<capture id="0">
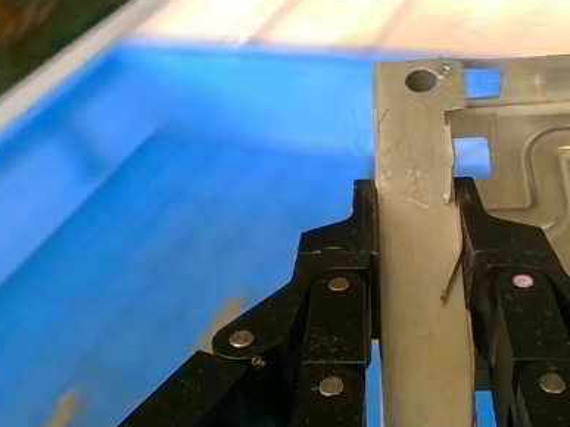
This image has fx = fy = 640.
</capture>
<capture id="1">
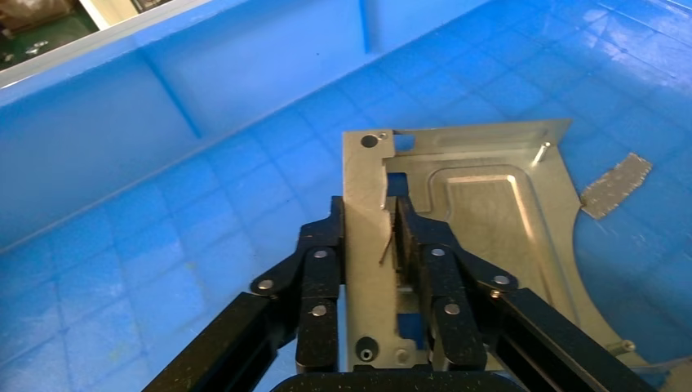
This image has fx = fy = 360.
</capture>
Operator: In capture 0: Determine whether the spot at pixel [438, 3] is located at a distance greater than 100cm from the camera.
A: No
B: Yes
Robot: A
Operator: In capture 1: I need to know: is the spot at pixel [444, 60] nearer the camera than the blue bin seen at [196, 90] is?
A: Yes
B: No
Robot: B
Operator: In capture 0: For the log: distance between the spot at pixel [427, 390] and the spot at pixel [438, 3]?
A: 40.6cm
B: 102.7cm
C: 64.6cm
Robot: C
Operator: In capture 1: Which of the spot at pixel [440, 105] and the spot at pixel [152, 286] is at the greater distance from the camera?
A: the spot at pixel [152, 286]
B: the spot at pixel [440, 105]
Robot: B
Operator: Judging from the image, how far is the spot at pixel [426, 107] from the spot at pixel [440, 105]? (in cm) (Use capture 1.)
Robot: 1.1cm
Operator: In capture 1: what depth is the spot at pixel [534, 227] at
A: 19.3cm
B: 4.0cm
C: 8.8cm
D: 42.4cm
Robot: A
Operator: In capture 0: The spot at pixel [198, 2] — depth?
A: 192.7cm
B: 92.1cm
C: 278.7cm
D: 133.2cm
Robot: B
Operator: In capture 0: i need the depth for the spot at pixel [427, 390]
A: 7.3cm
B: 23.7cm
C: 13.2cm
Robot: C
